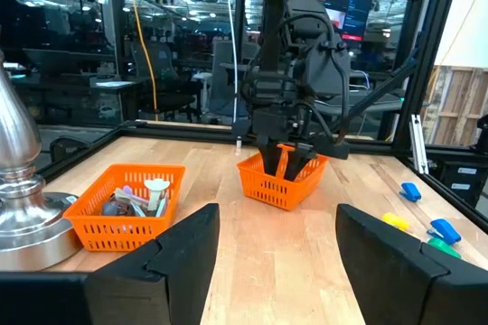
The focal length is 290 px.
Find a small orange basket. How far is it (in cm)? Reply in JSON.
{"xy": [111, 234], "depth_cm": 33.3}
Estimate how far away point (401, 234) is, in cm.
7.9
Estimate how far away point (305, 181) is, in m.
0.461
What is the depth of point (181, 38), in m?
3.127
